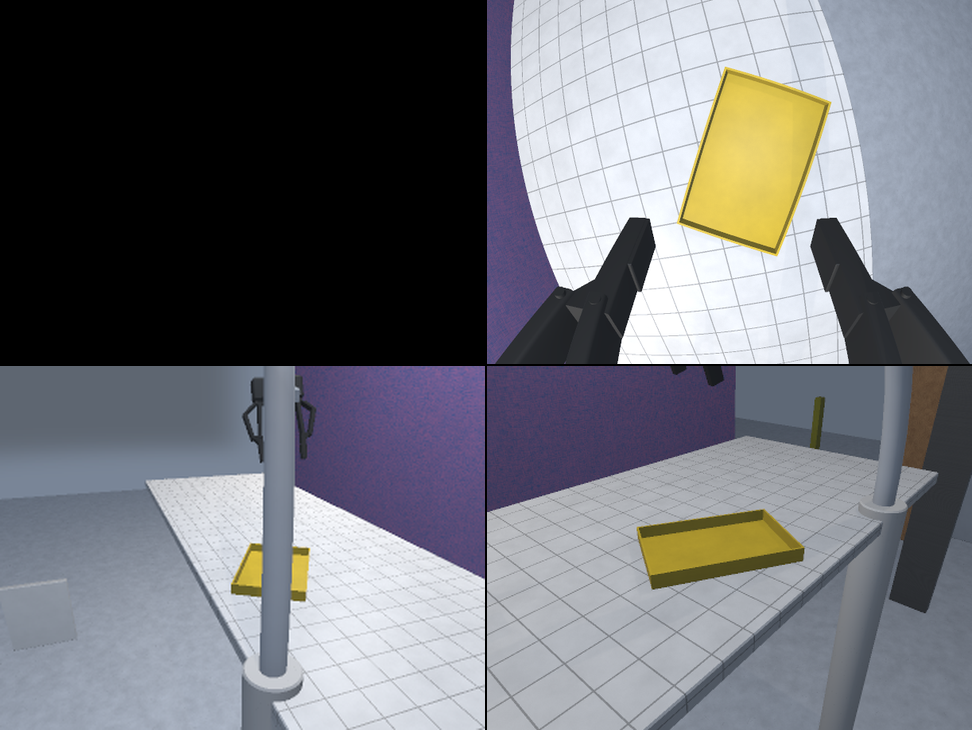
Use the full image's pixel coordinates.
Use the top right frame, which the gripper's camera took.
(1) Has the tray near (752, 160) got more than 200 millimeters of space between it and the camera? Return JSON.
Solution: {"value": true}
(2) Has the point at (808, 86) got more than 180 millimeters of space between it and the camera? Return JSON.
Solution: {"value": true}
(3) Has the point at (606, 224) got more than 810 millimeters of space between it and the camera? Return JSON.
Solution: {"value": false}
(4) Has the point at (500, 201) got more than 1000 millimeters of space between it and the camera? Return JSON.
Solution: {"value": false}
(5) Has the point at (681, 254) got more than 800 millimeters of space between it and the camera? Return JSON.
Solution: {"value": false}
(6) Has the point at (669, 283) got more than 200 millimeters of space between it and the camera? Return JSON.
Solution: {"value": true}
